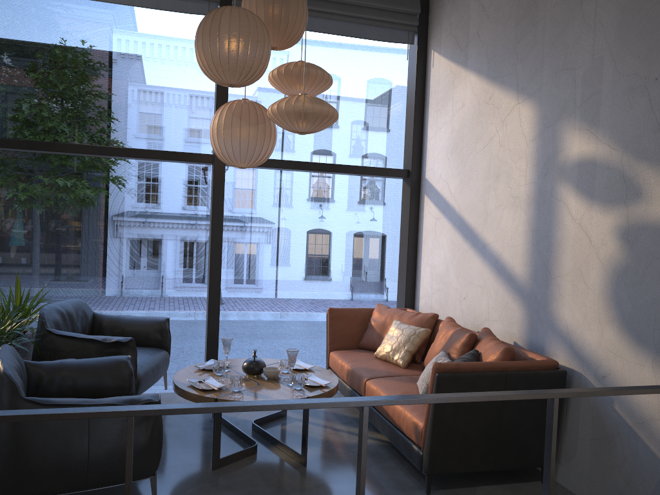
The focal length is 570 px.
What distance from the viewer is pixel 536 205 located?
12.0ft

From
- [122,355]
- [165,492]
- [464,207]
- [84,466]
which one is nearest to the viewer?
[84,466]

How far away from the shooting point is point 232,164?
3980 millimetres

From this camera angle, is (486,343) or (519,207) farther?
(519,207)

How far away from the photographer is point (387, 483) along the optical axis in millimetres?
3262

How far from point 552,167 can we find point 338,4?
2630 millimetres

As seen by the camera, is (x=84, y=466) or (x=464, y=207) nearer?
(x=84, y=466)

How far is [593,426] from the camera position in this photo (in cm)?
311

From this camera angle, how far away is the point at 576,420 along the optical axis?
3247 millimetres

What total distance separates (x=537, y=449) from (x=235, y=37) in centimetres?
295

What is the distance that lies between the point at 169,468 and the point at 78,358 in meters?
1.02

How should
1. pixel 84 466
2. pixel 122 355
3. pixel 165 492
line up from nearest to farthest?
pixel 84 466 < pixel 165 492 < pixel 122 355

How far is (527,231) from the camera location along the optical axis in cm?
375

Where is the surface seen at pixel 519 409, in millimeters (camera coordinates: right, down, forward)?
(1056, 905, 3192)

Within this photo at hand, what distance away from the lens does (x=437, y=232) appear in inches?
197

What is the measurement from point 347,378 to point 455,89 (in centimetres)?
254

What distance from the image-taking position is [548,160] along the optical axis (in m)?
3.57

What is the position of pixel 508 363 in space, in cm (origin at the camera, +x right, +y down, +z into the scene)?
(99, 64, 318)

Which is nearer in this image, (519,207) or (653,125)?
(653,125)

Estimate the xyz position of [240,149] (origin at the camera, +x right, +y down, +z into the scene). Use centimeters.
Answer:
(-61, -66, 385)

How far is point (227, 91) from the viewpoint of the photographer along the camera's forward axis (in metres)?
4.86

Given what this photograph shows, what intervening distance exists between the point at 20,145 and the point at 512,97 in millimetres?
3746

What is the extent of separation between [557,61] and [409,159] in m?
2.02
